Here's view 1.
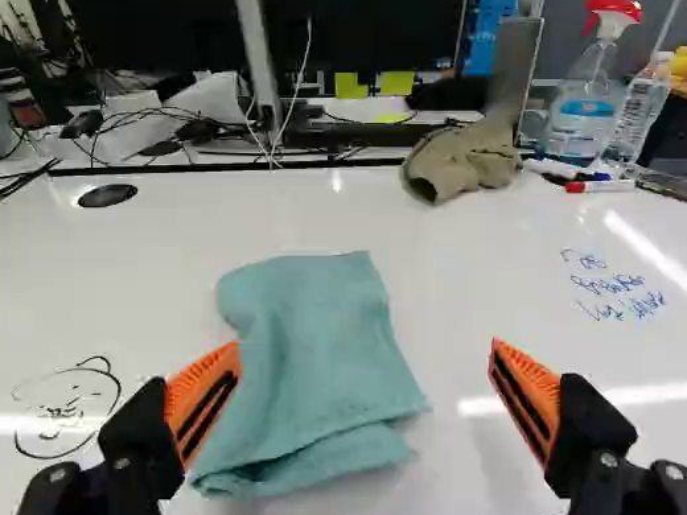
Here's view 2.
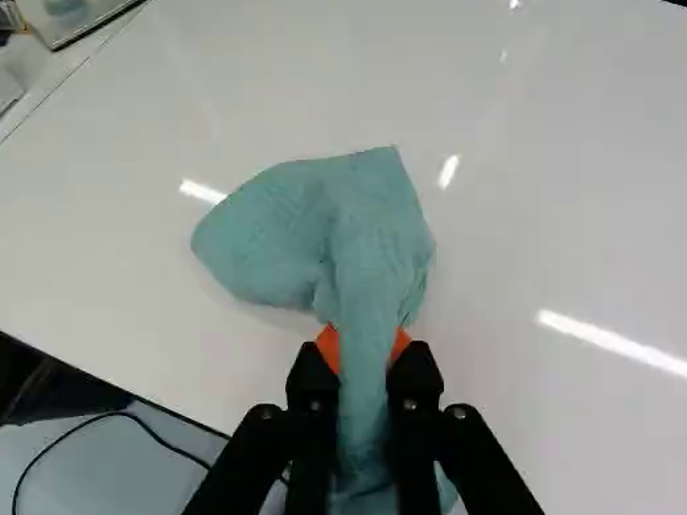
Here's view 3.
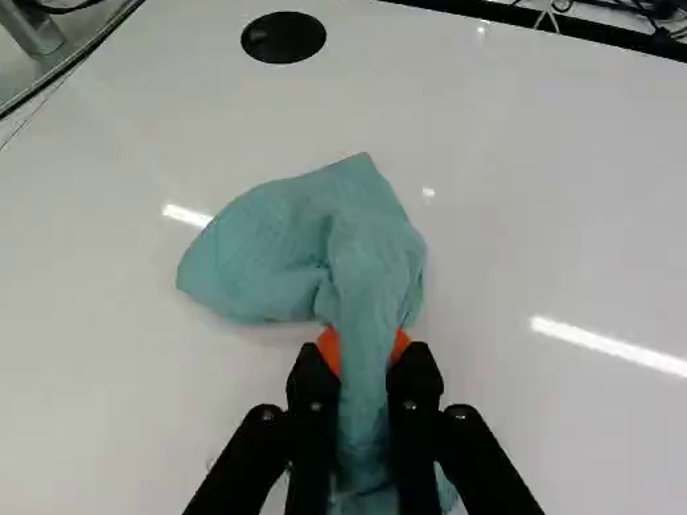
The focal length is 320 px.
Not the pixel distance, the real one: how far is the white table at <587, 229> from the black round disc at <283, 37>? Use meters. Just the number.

0.347

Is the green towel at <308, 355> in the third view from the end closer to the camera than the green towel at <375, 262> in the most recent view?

No

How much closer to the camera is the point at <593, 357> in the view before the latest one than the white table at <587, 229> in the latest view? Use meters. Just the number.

0.043

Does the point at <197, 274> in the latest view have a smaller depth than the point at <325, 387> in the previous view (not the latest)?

No

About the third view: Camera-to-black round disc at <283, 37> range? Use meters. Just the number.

0.352

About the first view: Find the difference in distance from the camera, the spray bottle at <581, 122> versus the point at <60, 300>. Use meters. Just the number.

0.209

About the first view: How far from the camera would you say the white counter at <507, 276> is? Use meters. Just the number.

0.363

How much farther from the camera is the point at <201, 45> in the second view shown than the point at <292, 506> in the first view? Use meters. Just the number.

0.160

